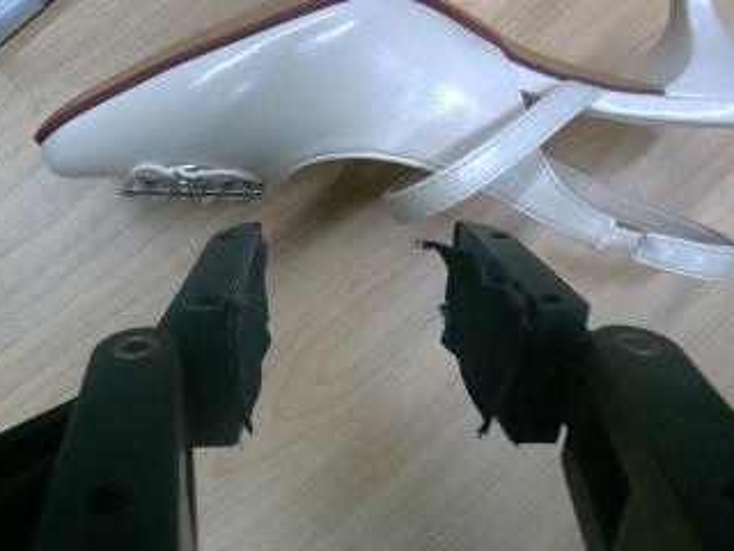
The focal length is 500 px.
- Can you tell me which is farther away, the point at (489, 469) or the point at (235, 421)?
- the point at (489, 469)
- How far off is the point at (489, 469) from the point at (501, 361)? A rough figure will do. Don't use digits.
- thirteen centimetres
- Tell me which of the point at (152, 343) and the point at (10, 143) sits nearer to the lens.
- the point at (152, 343)
- how far apart the point at (235, 421) and the point at (152, 343)
A rough figure will do. Don't use digits.
- two centimetres
- what is distance between the point at (595, 129) and the point at (10, 143)
A rough figure will do. Don't use digits.
- twenty-three centimetres
- Say whether the point at (455, 26) sits closer to the lens than the point at (501, 361) does.
- no
- What distance separates the point at (595, 129) from the camera? A rough figure will do. Don't use digits.
- twenty centimetres
